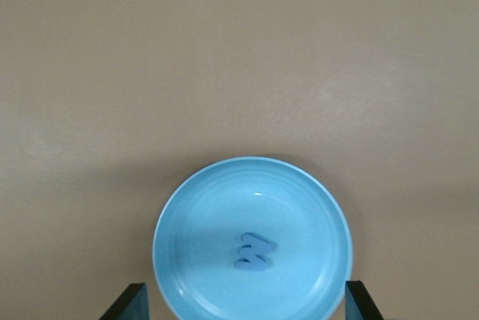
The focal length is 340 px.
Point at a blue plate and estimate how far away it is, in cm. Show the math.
Location: (253, 247)
Edges: (153, 254), (351, 254)
Size in the image = 351 − 153 = 198 px
True size ≈ 19.6 cm
Distance = focal length × true size / size in the image = 340 × 19.6 / 198 = 33.7 cm
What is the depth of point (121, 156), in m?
0.351
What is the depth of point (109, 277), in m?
0.362
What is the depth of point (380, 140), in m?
0.344
